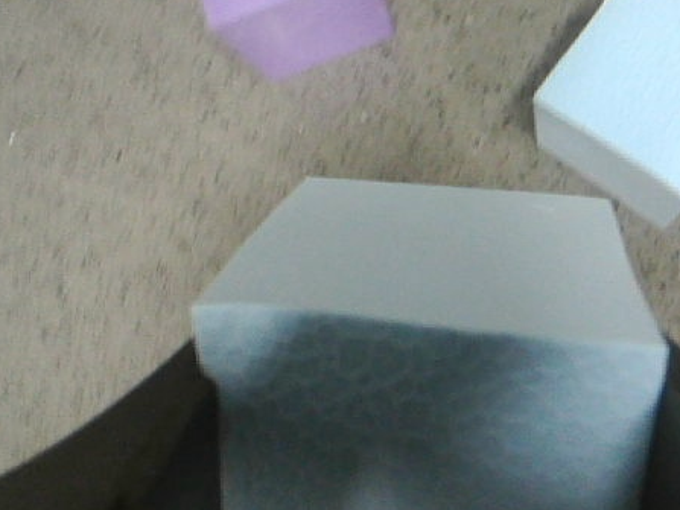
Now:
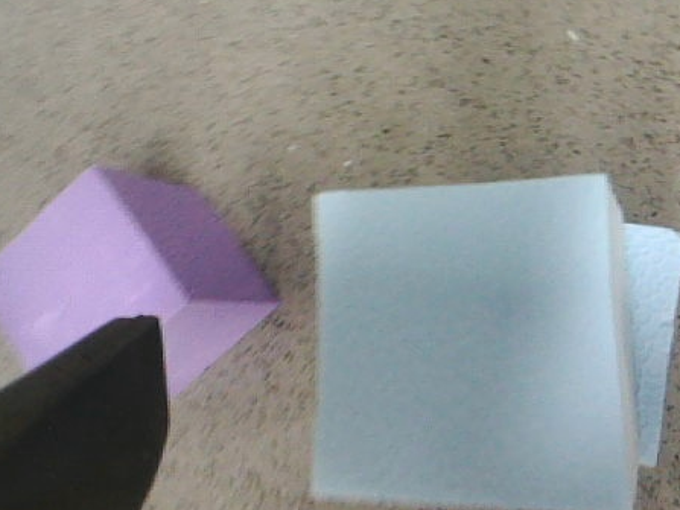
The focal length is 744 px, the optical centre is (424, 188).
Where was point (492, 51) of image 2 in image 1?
out of view
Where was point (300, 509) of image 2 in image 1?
hidden
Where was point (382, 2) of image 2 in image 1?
out of view
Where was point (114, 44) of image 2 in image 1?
out of view
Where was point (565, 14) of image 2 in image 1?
out of view
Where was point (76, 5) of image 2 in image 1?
out of view
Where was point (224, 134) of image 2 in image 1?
out of view
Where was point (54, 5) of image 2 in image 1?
out of view
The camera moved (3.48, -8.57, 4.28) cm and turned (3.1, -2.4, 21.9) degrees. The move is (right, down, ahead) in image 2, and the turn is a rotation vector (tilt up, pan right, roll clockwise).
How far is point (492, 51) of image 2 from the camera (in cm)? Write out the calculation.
Match in image 1: out of view, so can't triangulate
Depth by eye ≈ 27.5 cm
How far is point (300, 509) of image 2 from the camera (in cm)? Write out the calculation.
Match in image 1: hidden, so can't triangulate
Depth by eye ≈ 26.8 cm
